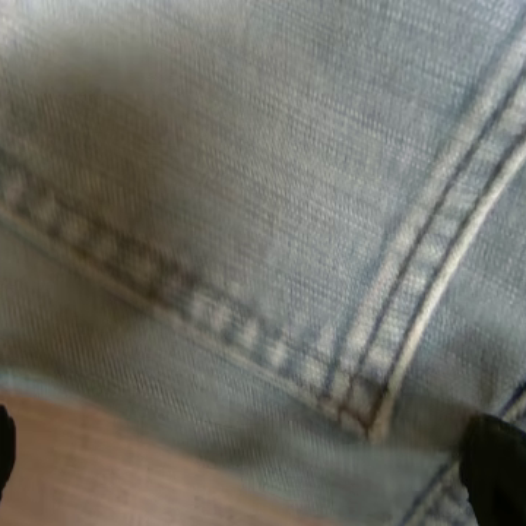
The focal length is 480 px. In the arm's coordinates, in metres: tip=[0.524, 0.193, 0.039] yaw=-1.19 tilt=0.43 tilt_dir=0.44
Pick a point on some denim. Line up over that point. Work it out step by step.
Denim: pixel (304, 225)
Spot straight below the gripper: (238, 429)
Error right in the picture ≈ 0.012 m
Error up in the picture ≈ 0.041 m
Picture right, in the arm's axes = (cos(yaw), sin(yaw)) = (cos(-1.19), sin(-1.19)) = (0.372, -0.928)
Picture up, in the arm's axes = (-sin(yaw), cos(yaw)) = (0.928, 0.372)
Move = error right × picture right + error up × picture up = 0.012 × (0.372, -0.928) + 0.041 × (0.928, 0.372) = (0.043, 0.004) m
Goal = tip + move = (0.524, 0.193) + (0.043, 0.004) = (0.567, 0.197) m
Length of the move = √(0.043² + 0.004²) = 0.043 m
Lined up before moving (within 0.02 m)? 0.043 ≥ 0.02, so no
